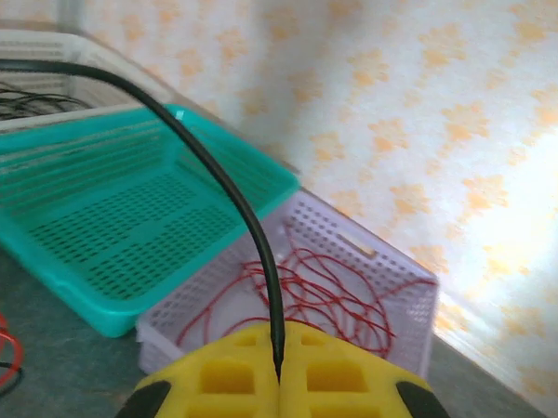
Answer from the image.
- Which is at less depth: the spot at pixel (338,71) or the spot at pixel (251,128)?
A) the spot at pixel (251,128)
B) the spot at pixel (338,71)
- B
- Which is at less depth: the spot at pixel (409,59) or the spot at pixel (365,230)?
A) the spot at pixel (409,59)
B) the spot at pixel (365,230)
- A
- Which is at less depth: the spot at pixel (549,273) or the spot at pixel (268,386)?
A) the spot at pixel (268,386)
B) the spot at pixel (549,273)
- A
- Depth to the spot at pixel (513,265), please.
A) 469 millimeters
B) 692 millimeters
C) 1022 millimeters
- A
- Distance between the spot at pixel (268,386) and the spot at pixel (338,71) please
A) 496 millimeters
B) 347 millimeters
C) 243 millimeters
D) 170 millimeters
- A
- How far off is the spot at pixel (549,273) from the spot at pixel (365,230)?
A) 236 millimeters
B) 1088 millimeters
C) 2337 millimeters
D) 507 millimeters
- A
